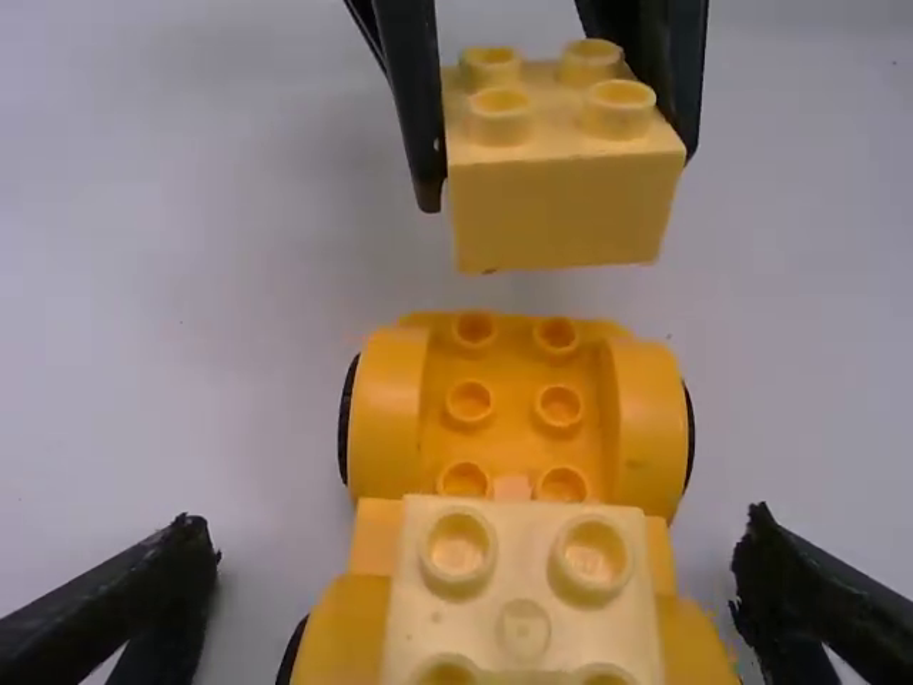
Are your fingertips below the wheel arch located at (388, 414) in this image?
Yes.
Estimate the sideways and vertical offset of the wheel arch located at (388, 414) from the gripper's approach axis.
Move 14mm left and 23mm up.
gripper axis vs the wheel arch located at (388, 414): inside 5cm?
yes
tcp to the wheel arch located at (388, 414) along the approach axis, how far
I'd say 7mm.
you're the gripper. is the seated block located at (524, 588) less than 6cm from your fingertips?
yes
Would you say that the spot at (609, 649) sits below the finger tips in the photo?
Yes.
